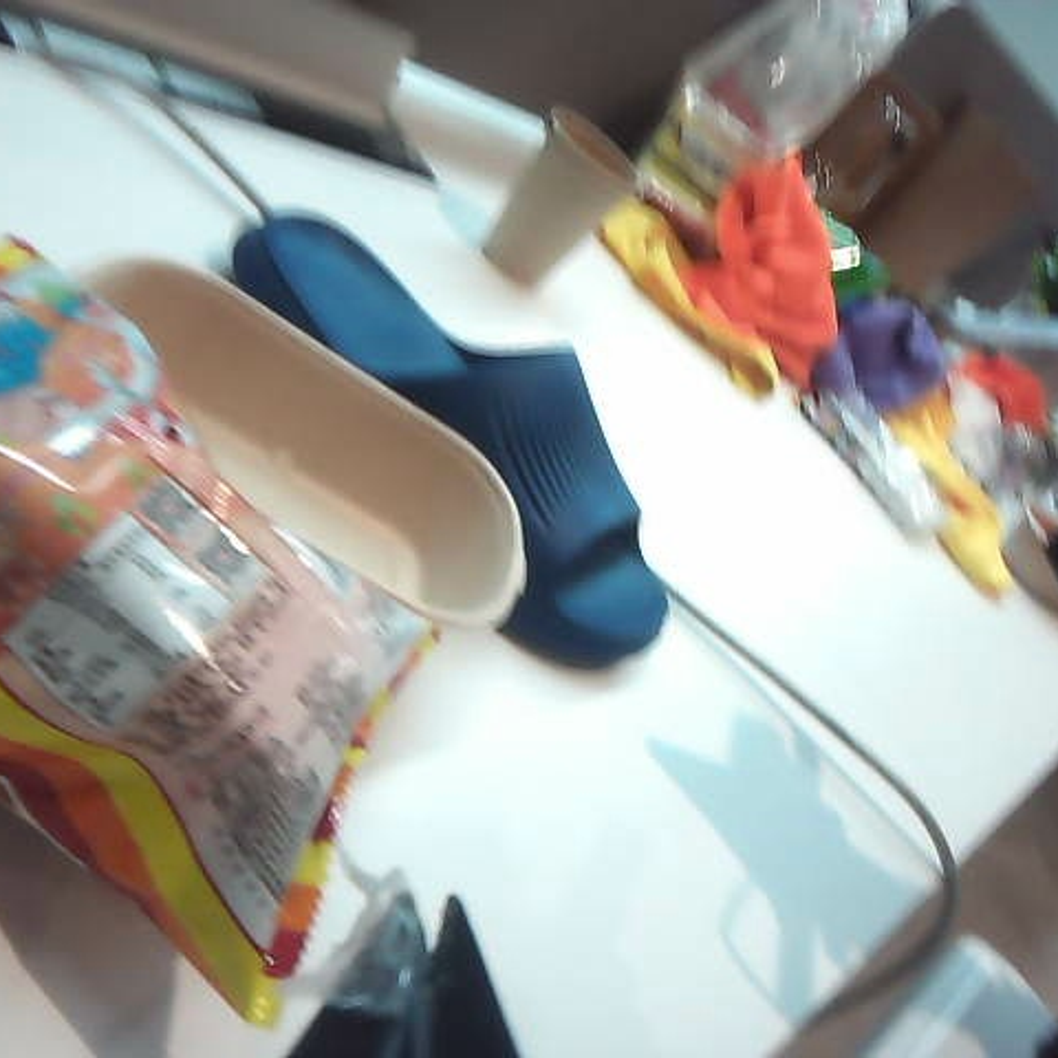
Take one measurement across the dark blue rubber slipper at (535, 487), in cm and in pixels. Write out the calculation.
Actual span ≈ 26.2 cm
Edges: (337, 228), (652, 639)
Apparent span = sqrt((652 - 337)^2 + (639 - 228)^2) = 518 px
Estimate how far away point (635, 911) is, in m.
0.381
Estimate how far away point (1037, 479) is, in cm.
118.0
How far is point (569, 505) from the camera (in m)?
0.441
